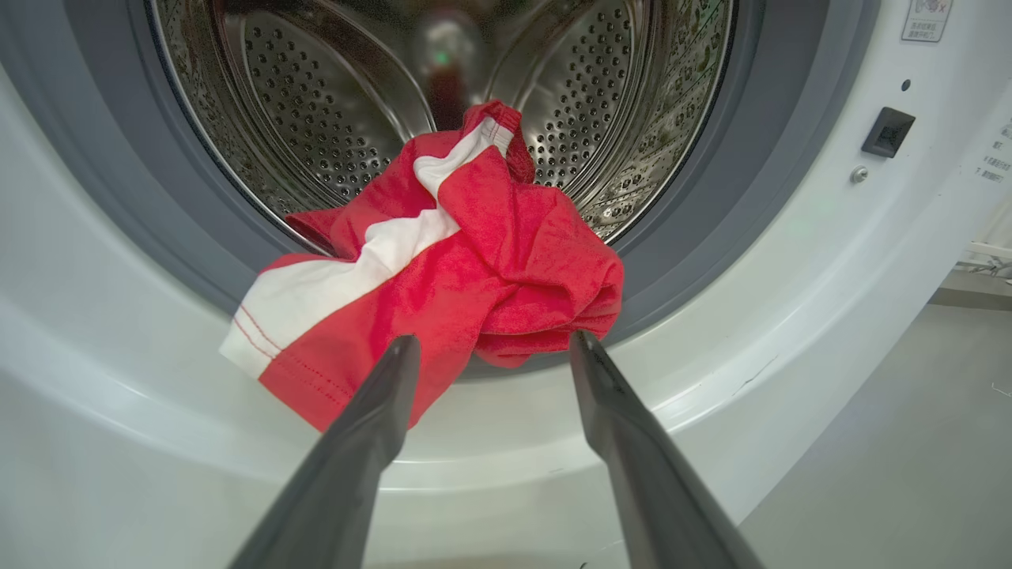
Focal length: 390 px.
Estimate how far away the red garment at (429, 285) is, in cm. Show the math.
Physical span ~ 16.5 cm
Endpoints: (267, 387), (568, 199)
Span in pixels = sqrt((568 - 267)**2 + (387 - 199)**2) = 355 px
Distance from the camera = focal length * physical span / span in pixels = 390 * 16.5 / 355 = 18.1 cm
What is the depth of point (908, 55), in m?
0.17
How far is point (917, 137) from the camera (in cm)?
18.8
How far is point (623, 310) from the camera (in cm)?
21.4
